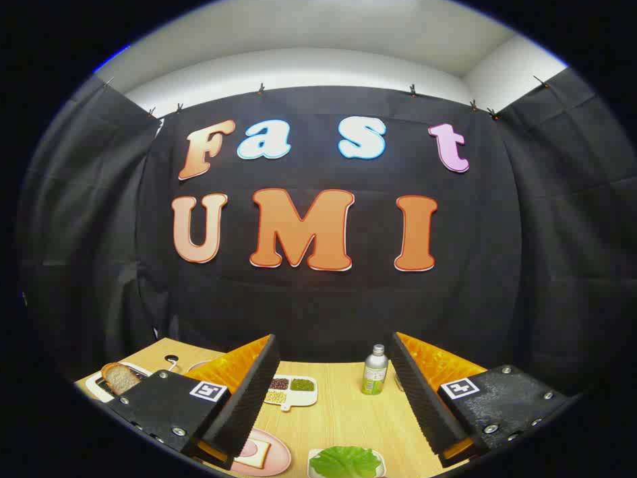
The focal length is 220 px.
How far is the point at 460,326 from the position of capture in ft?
2.17

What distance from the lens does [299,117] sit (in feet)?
2.58

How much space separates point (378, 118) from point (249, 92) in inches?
26.35

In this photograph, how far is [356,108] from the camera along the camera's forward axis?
0.77 m

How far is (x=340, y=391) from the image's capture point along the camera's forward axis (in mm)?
452

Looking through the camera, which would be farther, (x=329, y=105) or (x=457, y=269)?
(x=329, y=105)

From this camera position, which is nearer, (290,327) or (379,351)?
(379,351)

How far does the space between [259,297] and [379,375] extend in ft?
1.68

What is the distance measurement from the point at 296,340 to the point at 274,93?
1.23 meters

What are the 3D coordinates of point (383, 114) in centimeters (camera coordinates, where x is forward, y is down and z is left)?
(75.2, -59.6, -25.8)

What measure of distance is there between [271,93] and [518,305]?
5.167ft

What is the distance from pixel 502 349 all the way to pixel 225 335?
1.23 meters

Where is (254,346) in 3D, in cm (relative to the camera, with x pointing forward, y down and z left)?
(11.9, 7.6, 4.1)

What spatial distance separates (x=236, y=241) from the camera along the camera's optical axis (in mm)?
779

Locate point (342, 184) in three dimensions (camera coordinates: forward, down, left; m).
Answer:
(0.744, -0.218, -0.082)

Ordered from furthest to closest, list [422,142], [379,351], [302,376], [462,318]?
[422,142] → [462,318] → [302,376] → [379,351]

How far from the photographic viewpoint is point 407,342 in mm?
116

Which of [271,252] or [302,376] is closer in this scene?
[302,376]

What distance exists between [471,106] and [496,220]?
0.71 metres

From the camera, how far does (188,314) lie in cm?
80.3

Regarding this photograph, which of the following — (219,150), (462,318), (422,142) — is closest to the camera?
(462,318)

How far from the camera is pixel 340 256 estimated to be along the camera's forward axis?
730 mm

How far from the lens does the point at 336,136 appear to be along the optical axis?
2.497ft
